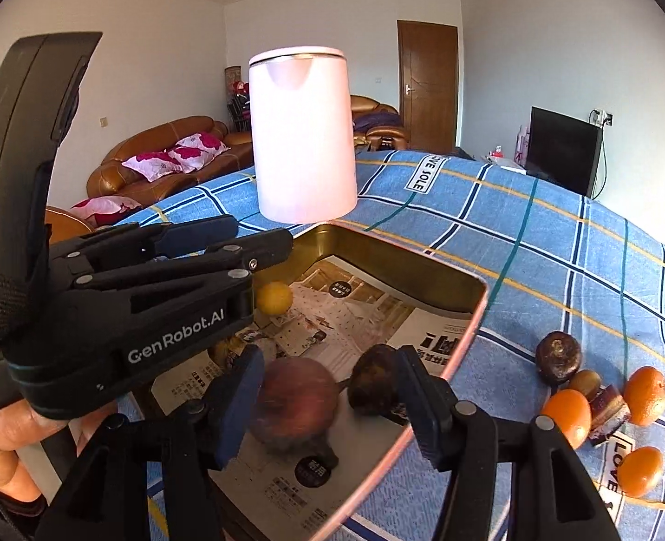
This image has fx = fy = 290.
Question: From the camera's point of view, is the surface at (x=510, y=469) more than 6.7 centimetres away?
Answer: Yes.

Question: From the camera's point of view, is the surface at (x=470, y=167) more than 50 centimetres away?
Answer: No.

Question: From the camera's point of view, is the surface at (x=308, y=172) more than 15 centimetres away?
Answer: Yes.

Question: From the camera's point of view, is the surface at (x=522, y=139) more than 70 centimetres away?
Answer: Yes.

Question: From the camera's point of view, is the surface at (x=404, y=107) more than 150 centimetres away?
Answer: Yes.

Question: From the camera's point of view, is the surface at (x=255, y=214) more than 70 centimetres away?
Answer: No.

